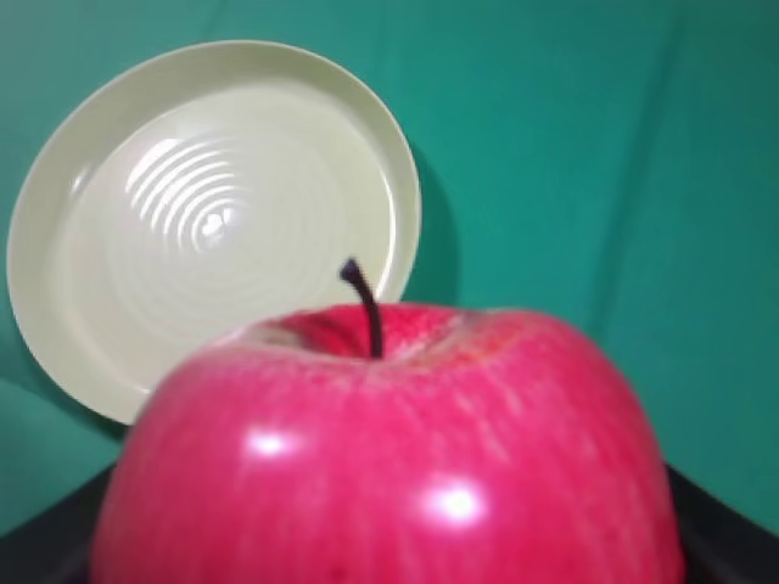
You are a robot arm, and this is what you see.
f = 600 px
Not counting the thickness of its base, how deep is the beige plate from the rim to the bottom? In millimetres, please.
18mm.
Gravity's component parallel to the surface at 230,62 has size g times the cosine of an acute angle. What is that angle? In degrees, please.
39°.
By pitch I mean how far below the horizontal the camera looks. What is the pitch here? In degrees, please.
70°.
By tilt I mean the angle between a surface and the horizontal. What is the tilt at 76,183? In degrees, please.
45°.
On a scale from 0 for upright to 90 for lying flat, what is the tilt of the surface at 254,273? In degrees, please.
89°.
